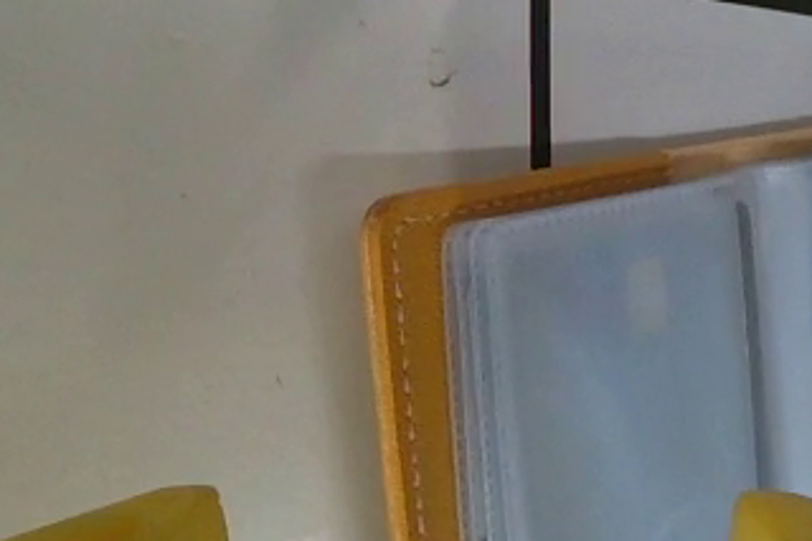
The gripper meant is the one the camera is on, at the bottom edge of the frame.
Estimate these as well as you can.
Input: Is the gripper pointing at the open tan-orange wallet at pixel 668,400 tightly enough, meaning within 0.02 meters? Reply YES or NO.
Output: NO
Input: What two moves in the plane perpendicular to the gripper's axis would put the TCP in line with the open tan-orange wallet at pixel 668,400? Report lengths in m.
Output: The sideways and vertical offset from the gripper's axis to the open tan-orange wallet at pixel 668,400 is 0.029 meters right and 0.025 meters down.
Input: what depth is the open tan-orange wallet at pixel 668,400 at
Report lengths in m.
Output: The picture puts the open tan-orange wallet at pixel 668,400 at a depth of 0.150 meters.
